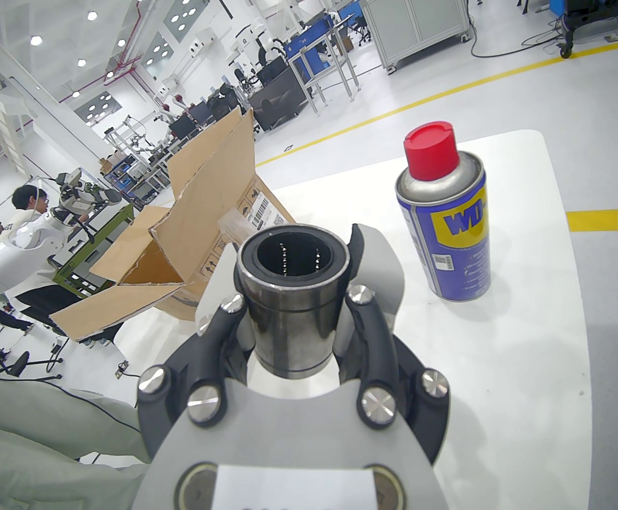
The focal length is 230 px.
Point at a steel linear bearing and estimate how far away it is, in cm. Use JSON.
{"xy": [292, 308], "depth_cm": 9.1}
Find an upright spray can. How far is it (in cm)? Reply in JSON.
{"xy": [446, 227], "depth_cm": 17.7}
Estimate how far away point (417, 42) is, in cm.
247.5
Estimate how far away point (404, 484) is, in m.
0.046
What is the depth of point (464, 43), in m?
2.239
